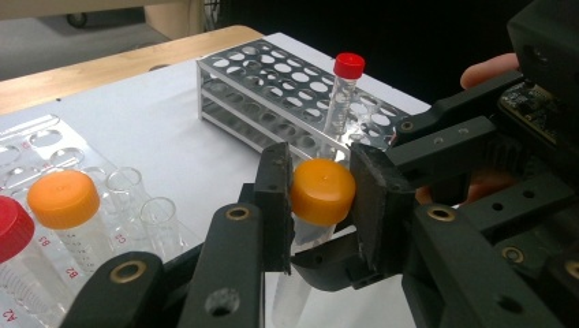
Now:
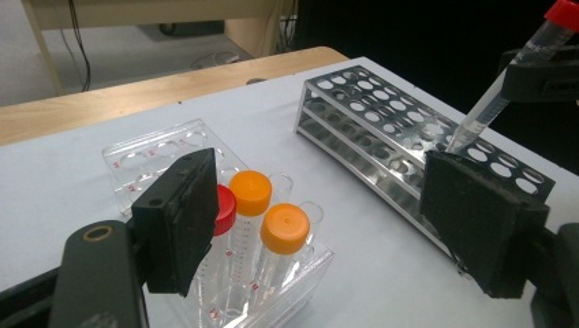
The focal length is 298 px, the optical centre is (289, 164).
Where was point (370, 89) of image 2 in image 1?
[271, 63]
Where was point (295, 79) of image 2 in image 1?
hidden
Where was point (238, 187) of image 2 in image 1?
[38, 196]
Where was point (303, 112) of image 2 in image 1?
[203, 96]
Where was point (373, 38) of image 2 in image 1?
[298, 16]
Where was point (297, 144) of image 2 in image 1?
[203, 131]
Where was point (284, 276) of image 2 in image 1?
hidden
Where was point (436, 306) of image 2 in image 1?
hidden
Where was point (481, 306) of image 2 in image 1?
hidden
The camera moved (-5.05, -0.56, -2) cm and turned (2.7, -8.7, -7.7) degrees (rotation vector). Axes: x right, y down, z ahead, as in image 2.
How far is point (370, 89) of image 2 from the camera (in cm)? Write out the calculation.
In image 1: (271, 63)
Lens distortion: small
With the camera's turn undone = (271, 63) rotated by (-2.7, 8.7, 7.7) degrees = (329, 79)
Shift in x = 329 − 370 = -41 px
Pixels from centre = 329 − 289 = 40 px
Depth = (focal length × move right − pixels from centre × move ahead) / shift = (298 × (-5.05) − 40 × (-2)) / (-41) = (-1504.9 − (-80)) / (-41) = -1424.9 / (-41) = 34.8 cm
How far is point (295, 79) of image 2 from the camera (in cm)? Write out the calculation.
In image 1: hidden, so can't triangulate
Depth ≈ 48.6 cm
